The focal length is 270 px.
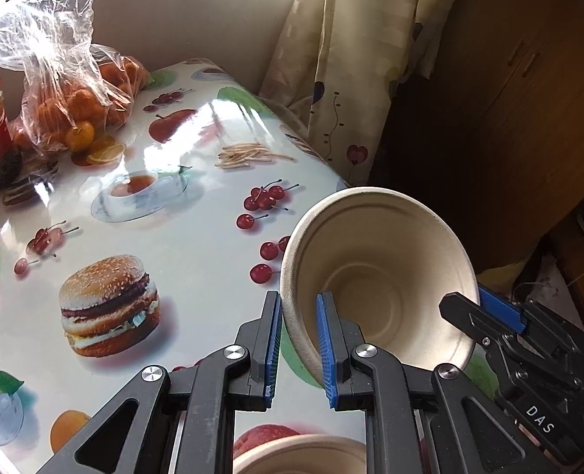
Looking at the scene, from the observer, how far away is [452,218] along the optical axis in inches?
31.42

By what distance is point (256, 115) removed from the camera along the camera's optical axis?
1.188ft

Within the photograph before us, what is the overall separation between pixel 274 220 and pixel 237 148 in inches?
4.52

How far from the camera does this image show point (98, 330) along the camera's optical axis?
0.541ft

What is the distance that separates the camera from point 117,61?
259mm

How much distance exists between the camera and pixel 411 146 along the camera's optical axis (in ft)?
2.68

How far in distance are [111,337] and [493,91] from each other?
97.2 centimetres

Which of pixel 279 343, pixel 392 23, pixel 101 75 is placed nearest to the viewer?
pixel 279 343

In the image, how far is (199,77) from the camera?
0.40m

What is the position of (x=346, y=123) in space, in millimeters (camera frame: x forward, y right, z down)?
(468, 102, -212)

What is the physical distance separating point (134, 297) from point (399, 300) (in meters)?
0.21

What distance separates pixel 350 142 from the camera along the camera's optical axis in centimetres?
49.1

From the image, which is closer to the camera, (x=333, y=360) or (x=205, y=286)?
(x=333, y=360)

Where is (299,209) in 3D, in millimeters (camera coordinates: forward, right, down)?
(288, 8, -30)

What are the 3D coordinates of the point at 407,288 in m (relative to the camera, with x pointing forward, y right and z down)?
(0.177, 0.082, 0.037)

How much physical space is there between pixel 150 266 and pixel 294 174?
0.19 metres

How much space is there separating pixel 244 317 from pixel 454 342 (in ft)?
0.52

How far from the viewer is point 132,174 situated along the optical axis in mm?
259

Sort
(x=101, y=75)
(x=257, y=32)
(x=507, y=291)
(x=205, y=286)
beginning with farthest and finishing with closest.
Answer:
(x=507, y=291), (x=257, y=32), (x=101, y=75), (x=205, y=286)

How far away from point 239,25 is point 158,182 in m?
0.46

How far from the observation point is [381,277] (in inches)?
7.17

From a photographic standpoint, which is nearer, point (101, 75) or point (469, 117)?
point (101, 75)

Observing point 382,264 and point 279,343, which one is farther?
point 382,264
